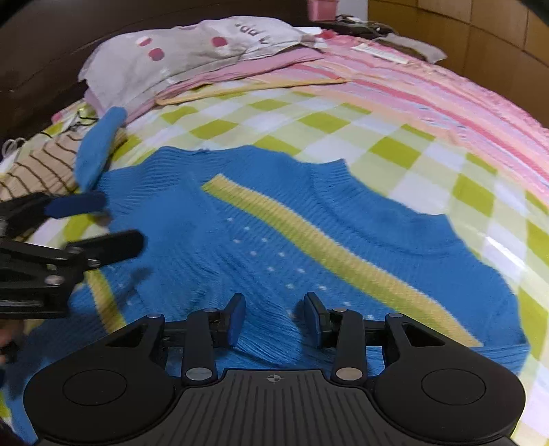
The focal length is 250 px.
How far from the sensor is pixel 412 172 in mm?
257

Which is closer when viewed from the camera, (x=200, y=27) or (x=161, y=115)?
(x=161, y=115)

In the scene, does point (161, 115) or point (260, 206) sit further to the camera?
point (161, 115)

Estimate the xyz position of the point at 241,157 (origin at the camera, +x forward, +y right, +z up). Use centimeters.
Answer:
(26.1, -3.6, 8.4)

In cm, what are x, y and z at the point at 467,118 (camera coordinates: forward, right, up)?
(38.3, 40.5, 24.9)

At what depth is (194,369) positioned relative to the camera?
0.06 metres

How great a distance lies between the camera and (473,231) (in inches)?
7.79

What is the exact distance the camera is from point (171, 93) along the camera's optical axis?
17.00 inches

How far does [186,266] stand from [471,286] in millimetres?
220

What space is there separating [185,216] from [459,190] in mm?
290

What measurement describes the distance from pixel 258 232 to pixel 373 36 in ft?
4.49

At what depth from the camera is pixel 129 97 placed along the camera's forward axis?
1.274ft

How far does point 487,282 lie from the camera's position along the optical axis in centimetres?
15.2

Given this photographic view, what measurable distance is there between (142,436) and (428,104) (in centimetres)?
60.8

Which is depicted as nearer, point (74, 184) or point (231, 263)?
point (231, 263)

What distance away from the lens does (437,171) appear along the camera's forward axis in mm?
258

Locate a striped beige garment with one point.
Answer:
(37, 172)

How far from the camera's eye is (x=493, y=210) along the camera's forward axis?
0.694ft
